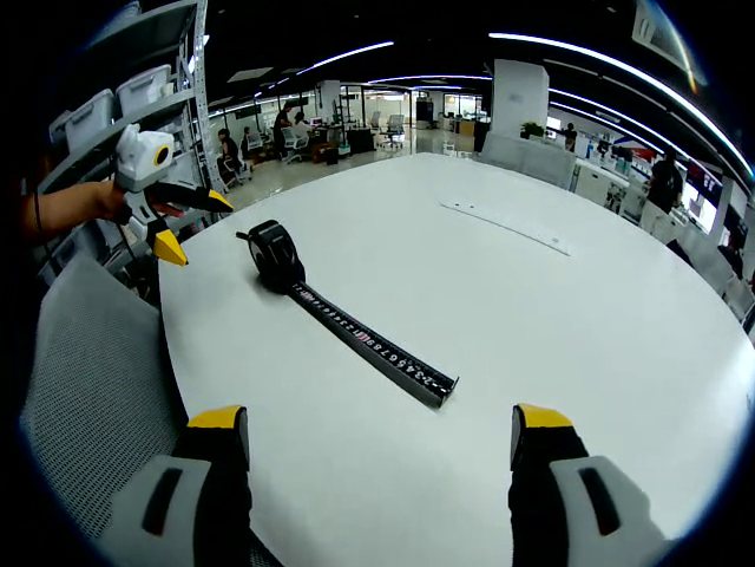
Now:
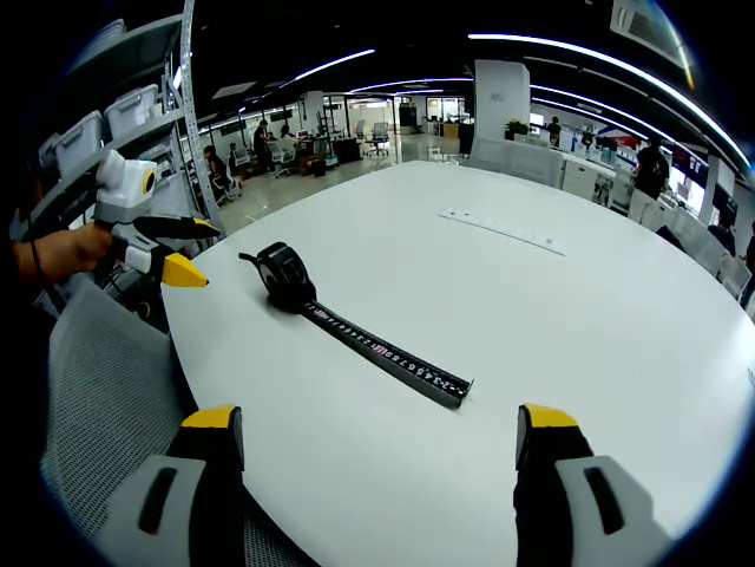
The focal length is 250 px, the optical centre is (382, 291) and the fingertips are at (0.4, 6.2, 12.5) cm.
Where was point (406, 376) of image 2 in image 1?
[386, 367]
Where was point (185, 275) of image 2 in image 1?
[170, 254]
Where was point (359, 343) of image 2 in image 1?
[341, 328]
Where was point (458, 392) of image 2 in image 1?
[441, 389]
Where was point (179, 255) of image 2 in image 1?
[170, 233]
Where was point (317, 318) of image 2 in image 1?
[303, 300]
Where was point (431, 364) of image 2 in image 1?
[414, 357]
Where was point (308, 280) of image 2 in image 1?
[297, 260]
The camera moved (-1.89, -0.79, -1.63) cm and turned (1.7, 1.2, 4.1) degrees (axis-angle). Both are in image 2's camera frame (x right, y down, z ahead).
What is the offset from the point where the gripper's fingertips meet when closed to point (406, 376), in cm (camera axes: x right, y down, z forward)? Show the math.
Match in image 1: (386, 367)
Lens distortion: too large to triangulate
Depth by eye ≈ 23.6 cm
Right of the camera ≈ 2.4 cm
Down from the camera ≈ 8.3 cm
From the fingertips = (right, down, depth) - fingertips = (2.4, 8.3, 23.6) - (0.4, 6.2, 12.5) = (2.0, 2.1, 11.1) cm
Is that point where the fingertips would close? no
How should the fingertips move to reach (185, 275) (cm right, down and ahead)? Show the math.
Match in image 1: (170, 254)
Lens distortion: too large to triangulate
Depth by eye ≈ 17.9 cm
Right of the camera ≈ -18.3 cm
Down from the camera ≈ -1.5 cm
From the fingertips = (right, down, depth) - fingertips = (-18.3, -1.5, 17.9) - (0.4, 6.2, 12.5) = (-18.7, -7.7, 5.4) cm
Is that point where the fingertips would close? no
